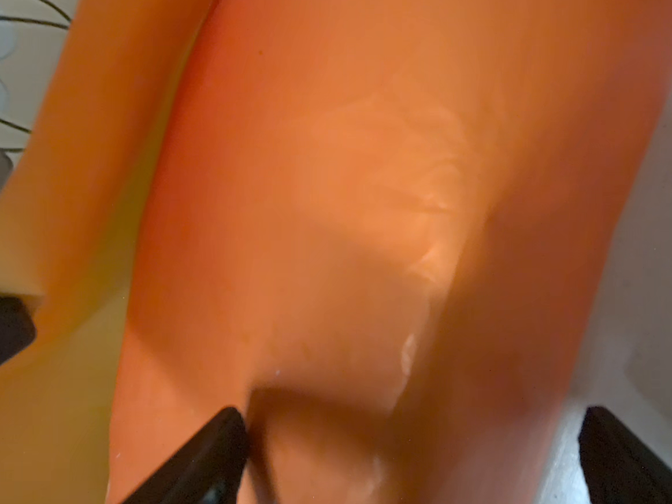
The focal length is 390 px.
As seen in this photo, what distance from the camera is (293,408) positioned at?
97 mm

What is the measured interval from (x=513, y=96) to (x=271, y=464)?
0.094 metres

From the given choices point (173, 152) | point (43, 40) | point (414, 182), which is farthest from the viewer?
point (43, 40)

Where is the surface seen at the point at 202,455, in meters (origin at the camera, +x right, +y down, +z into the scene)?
(-0.026, 0.038, 0.092)

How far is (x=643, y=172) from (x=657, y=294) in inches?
1.29

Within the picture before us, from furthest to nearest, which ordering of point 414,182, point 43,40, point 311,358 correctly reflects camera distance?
1. point 43,40
2. point 311,358
3. point 414,182

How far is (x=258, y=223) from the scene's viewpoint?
4.19 inches

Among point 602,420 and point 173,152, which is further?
point 173,152

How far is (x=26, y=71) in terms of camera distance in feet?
1.882

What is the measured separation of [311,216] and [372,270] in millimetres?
20

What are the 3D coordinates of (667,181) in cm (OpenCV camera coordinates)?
(9.3, -1.8, 9.1)

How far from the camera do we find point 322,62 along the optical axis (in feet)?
0.278

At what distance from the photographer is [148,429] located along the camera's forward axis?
0.159 m

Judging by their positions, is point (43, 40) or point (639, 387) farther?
point (43, 40)

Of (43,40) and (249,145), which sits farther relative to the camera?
(43,40)

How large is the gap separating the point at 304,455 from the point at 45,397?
144 mm

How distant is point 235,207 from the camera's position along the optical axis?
115mm

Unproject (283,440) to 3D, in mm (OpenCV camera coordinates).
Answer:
(-10, 40, 100)

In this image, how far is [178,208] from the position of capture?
145 millimetres

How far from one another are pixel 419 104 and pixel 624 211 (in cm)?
7.8

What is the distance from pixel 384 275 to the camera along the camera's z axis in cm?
7.6

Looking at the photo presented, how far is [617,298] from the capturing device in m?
0.102

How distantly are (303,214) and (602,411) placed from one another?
0.258 feet
